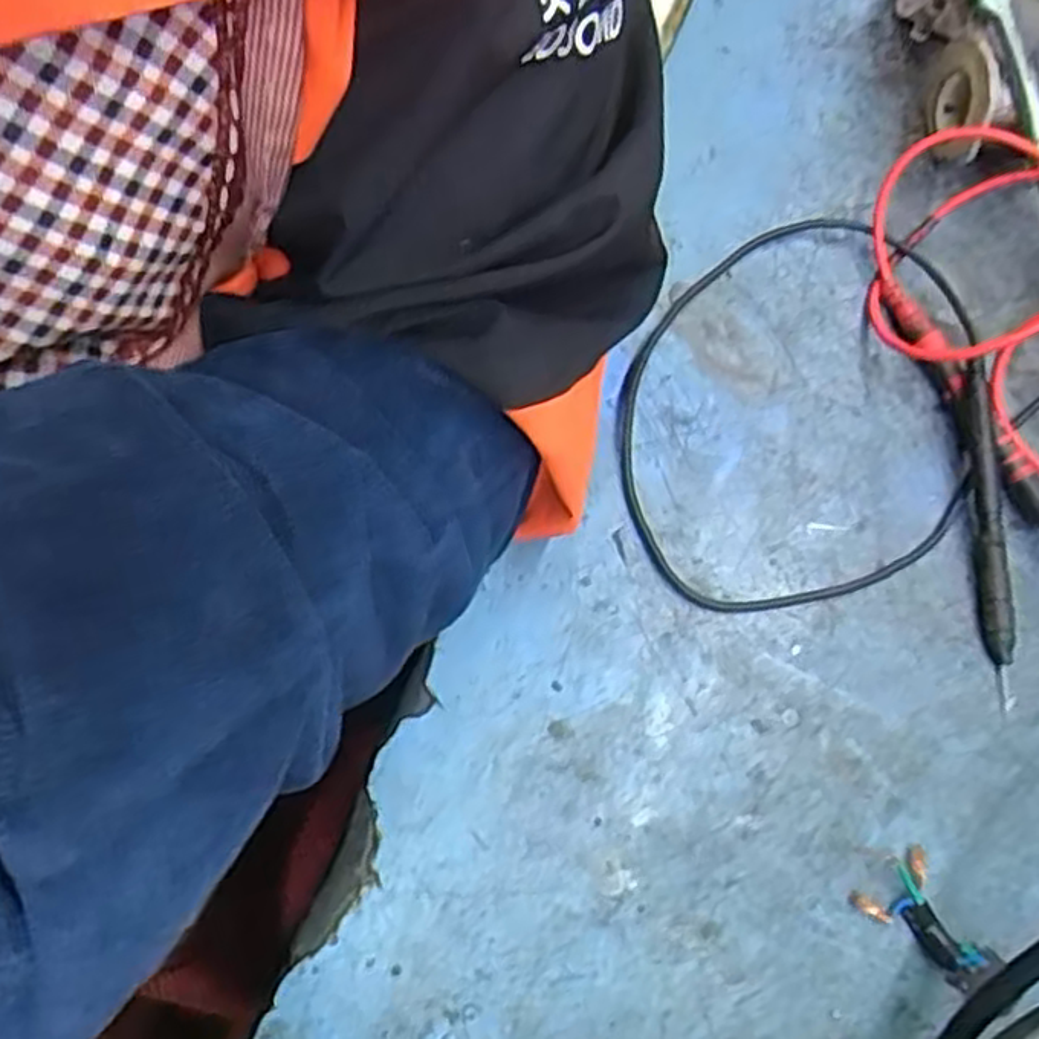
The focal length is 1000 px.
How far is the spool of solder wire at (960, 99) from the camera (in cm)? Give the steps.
Edge pixels: (966, 35), (959, 163)
Real span: about 4.6 cm
Apparent span = sqrt((966 - 959)^2 + (163 - 35)^2) = 128 px
Distance from the camera = focal length * real span / apparent span = 1000 * 4.6 / 128 = 35.9 cm
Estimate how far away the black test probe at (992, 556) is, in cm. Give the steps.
Edge pixels: (968, 366), (1007, 712)
Real span: about 11.5 cm
Apparent span = sqrt((1007 - 968)^2 + (712 - 366)^2) = 348 px
Distance from the camera = focal length * real span / apparent span = 1000 * 11.5 / 348 = 33.0 cm
